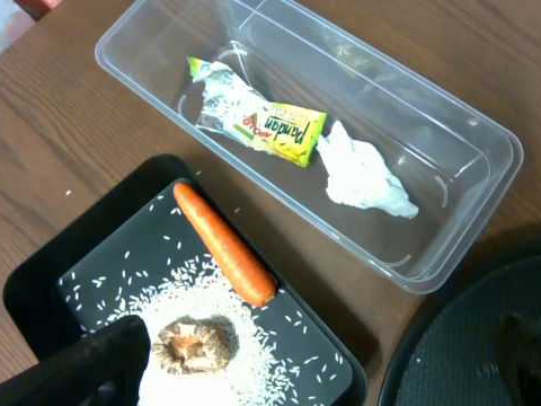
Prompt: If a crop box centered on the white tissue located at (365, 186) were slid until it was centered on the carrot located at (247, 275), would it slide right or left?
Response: Left.

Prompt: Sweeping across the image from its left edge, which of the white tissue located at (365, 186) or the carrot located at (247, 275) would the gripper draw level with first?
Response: The carrot.

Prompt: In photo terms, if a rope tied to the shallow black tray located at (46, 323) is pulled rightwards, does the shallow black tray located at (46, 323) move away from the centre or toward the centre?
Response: Toward the centre.

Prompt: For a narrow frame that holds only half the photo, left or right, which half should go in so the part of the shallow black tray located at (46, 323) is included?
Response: Left.

